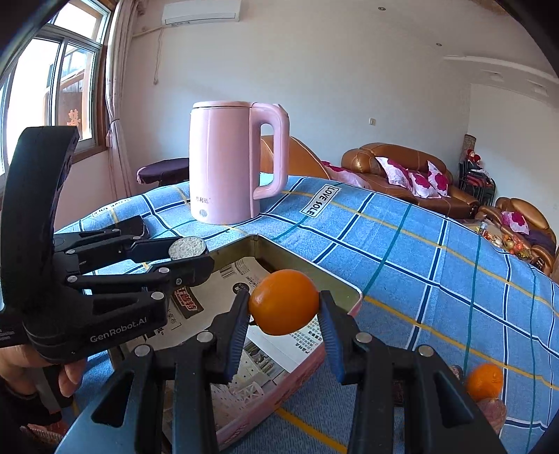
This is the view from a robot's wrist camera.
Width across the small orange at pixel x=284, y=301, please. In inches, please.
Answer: 1.4
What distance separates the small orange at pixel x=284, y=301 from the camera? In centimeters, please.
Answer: 10.3
